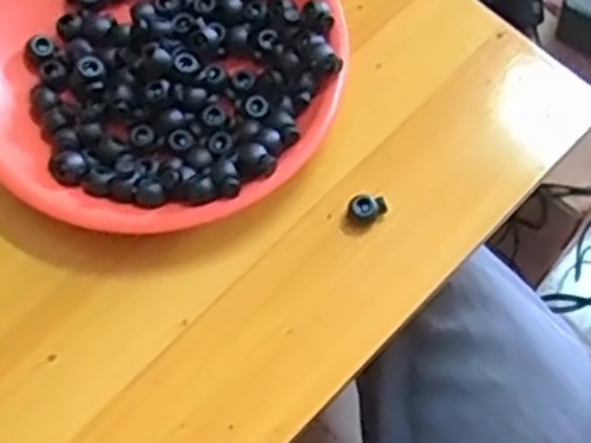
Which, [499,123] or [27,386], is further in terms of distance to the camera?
[499,123]

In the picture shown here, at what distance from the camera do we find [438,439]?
529mm

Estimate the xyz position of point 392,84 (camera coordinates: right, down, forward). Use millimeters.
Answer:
(53, -74, 467)

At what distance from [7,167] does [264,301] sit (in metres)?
0.141

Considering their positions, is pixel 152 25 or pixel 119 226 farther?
pixel 152 25

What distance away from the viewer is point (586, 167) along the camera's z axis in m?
0.722

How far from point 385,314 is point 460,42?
0.524 ft

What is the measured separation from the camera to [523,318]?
21.57 inches

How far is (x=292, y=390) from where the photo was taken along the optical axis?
0.409 meters

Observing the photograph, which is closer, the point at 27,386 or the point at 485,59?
the point at 27,386

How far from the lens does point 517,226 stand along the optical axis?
80.9 centimetres

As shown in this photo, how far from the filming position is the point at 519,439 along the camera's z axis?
50.7cm

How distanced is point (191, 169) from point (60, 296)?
0.297 ft

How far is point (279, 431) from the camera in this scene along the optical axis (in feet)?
1.320

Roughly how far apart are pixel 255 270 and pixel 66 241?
99 millimetres

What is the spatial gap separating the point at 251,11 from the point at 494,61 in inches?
5.34

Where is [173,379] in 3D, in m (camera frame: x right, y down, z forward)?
(-0.058, 0.076, 0.413)

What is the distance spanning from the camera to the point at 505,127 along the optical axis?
1.499 ft

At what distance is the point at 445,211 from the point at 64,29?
0.228 m

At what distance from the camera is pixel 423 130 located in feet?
1.491

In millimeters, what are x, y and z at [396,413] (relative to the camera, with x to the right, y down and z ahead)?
(67, 126, 556)
